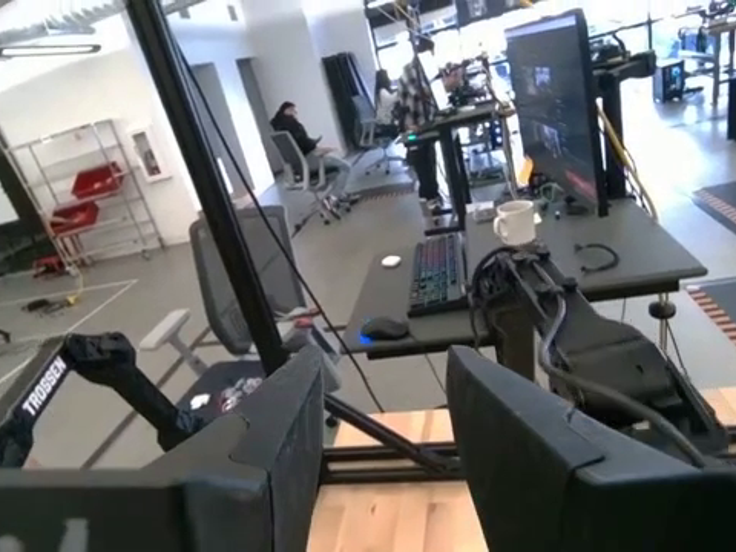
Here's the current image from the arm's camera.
Which is the more faraway one, the spot at pixel [655, 223] or the spot at pixel [315, 262]? Answer in JSON.
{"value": "spot at pixel [315, 262]"}
Which is the more faraway one, the spot at pixel [597, 120] or the spot at pixel [374, 269]? Answer in JSON.
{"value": "spot at pixel [374, 269]"}
Which is the more faraway one, the spot at pixel [327, 445] or the spot at pixel [154, 126]? Answer in JSON.
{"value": "spot at pixel [154, 126]"}
Kindly provide the distance between the spot at pixel [374, 269] and the spot at pixel [597, 120]. (in m) Answer in JSON.
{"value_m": 0.81}
